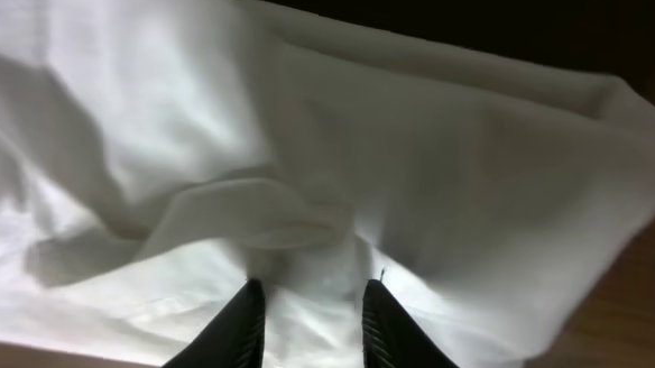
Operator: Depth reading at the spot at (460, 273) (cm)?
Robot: 11.8 centimetres
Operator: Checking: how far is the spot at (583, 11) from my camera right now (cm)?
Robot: 10.9 centimetres
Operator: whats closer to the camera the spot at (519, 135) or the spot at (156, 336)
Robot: the spot at (519, 135)
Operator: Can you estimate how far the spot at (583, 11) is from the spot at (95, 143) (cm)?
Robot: 14.8 centimetres
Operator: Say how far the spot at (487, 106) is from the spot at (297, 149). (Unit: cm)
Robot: 5.6 centimetres
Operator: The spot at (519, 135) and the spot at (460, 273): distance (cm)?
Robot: 4.6 centimetres
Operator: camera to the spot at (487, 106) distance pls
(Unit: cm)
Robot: 10.5 centimetres
